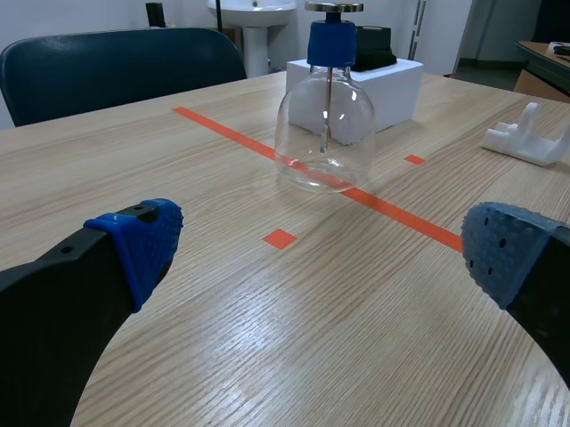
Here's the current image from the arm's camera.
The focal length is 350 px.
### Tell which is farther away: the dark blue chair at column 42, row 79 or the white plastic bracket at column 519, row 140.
The dark blue chair is more distant.

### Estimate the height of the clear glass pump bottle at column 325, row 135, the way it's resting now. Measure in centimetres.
It's 14.3 cm tall.

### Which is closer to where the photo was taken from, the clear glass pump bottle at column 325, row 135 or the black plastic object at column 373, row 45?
The clear glass pump bottle is nearer the lens.

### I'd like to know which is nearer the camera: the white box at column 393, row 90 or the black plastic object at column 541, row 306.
The black plastic object is closer.

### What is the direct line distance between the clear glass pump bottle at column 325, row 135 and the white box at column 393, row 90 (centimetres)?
21.7 cm or so.

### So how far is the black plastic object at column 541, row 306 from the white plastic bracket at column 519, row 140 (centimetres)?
40.8 cm or so.

